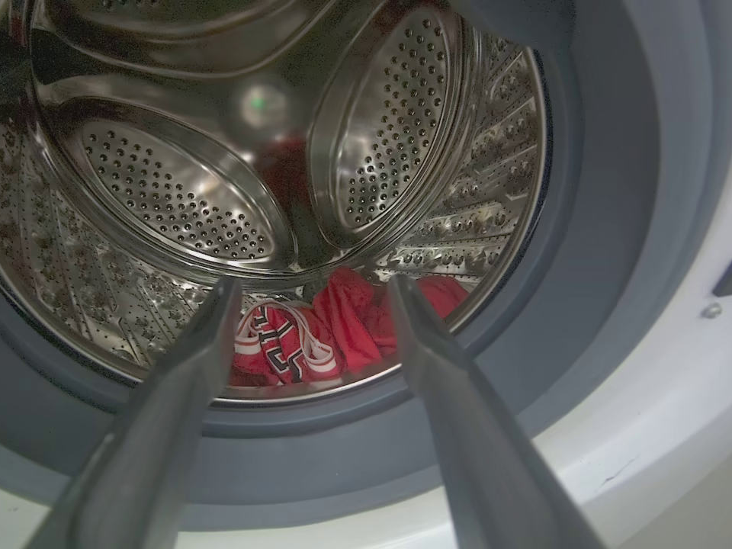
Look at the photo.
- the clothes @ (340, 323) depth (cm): 36.6
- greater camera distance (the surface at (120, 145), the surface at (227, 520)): surface at (120, 145)
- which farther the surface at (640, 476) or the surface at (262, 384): surface at (262, 384)
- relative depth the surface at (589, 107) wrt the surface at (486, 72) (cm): -28.6
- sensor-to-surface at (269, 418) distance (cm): 28.4
